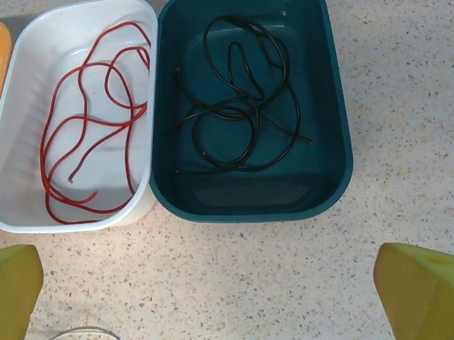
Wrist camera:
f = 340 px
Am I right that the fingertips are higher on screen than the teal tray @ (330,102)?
no

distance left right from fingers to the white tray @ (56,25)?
left by 0.170 m

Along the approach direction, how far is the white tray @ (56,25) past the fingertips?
approximately 0.330 m

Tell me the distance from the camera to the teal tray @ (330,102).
approximately 0.292 m

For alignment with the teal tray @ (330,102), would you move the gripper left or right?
right

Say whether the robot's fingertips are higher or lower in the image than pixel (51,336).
higher

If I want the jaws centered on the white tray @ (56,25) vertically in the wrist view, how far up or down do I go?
up by 0.020 m

